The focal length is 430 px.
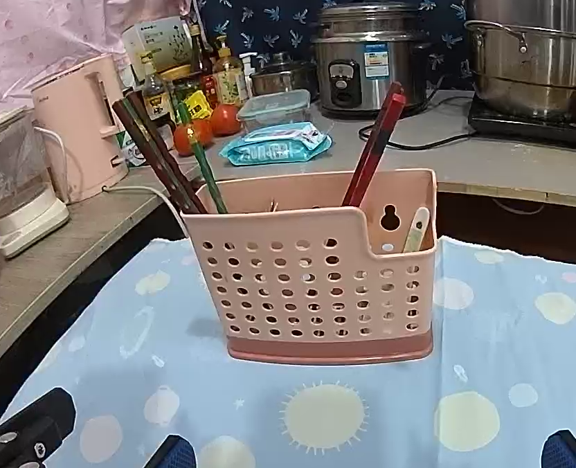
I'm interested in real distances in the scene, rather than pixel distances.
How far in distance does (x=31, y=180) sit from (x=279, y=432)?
2.179 feet

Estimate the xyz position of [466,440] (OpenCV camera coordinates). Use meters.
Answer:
(0.124, 0.144, 0.258)

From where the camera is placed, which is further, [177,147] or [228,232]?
[177,147]

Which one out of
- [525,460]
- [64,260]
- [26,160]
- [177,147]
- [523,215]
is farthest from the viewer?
[177,147]

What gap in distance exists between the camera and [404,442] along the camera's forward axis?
0.27m

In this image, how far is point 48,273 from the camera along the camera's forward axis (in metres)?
0.52

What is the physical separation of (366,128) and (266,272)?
1.942 ft

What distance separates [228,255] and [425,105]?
779 millimetres

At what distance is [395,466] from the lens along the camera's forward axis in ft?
0.83

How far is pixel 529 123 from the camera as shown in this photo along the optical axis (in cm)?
66.9

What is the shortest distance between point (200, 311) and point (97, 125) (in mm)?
491

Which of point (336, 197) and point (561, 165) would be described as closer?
point (336, 197)

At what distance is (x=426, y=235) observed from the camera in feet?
1.07

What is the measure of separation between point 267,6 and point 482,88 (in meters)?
0.73

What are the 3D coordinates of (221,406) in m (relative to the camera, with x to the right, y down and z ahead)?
(-0.058, 0.138, 0.329)

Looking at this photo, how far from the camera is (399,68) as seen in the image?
33.40 inches

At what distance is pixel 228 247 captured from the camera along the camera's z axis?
1.061 ft

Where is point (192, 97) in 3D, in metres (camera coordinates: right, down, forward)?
(-0.257, -0.362, 1.071)

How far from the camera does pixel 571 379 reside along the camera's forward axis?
279mm

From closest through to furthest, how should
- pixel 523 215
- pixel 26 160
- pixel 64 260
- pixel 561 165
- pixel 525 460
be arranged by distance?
pixel 525 460 < pixel 64 260 < pixel 561 165 < pixel 523 215 < pixel 26 160

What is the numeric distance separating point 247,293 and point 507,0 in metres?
0.66

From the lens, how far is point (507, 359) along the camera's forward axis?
0.31 metres

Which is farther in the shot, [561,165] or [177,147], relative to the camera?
[177,147]
